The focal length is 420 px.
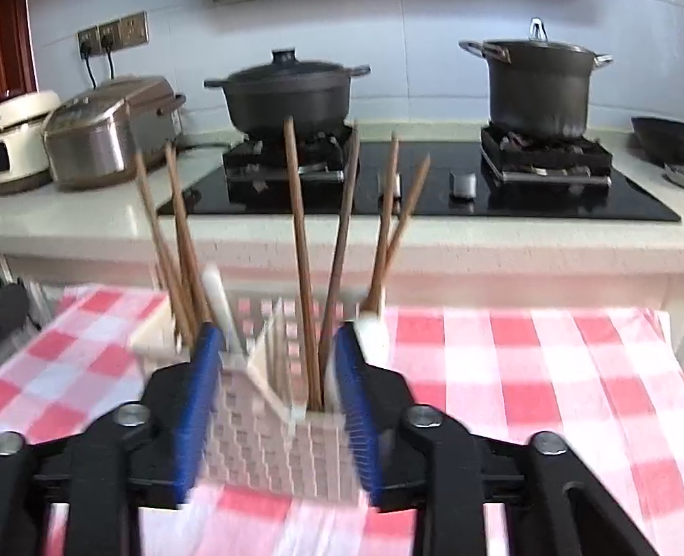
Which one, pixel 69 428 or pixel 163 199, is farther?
pixel 163 199

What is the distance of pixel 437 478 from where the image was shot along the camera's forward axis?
6.8cm

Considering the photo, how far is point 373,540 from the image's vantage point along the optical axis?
0.258 m

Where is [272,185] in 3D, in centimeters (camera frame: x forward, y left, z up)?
(65.8, 11.0, 14.8)

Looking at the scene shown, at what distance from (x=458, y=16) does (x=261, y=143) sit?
0.567m

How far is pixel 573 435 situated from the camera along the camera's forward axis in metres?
0.318

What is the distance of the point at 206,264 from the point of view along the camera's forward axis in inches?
20.22

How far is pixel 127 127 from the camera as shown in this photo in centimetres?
72.7

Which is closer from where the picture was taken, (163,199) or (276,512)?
(276,512)

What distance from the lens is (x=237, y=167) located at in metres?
0.684

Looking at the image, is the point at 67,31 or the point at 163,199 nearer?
the point at 163,199

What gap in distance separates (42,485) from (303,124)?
2.173 feet

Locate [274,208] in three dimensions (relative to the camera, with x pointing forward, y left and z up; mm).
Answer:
(565, 91, 94)

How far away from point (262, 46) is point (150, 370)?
91.5 cm

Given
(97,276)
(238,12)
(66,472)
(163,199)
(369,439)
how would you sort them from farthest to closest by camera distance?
(238,12) → (163,199) → (97,276) → (369,439) → (66,472)

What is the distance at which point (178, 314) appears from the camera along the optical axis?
0.904 ft

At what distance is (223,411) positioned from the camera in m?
0.244

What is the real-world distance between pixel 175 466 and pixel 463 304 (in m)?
0.471

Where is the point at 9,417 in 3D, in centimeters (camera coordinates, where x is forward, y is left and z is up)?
(33.1, 34.4, -16.4)

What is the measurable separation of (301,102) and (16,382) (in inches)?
22.68

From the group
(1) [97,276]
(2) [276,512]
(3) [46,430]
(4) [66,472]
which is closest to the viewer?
(4) [66,472]

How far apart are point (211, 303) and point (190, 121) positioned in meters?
0.904

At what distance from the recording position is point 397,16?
83.2 cm
